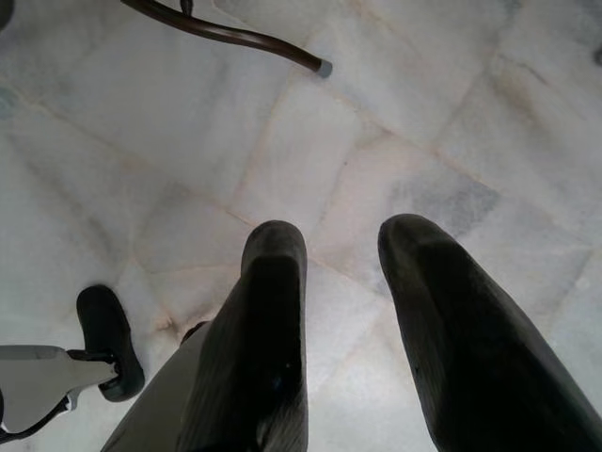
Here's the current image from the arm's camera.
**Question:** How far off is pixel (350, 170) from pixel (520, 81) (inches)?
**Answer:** They're about 13.0 in apart.

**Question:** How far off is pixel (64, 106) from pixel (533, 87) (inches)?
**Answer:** They're about 31.9 in apart.

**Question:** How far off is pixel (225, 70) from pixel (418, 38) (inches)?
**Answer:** They're about 13.2 in apart.

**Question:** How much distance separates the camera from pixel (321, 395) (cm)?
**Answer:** Somewhere near 64.9 cm.

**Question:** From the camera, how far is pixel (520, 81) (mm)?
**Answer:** It's about 643 mm away.

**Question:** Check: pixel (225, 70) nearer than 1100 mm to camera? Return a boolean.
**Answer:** true

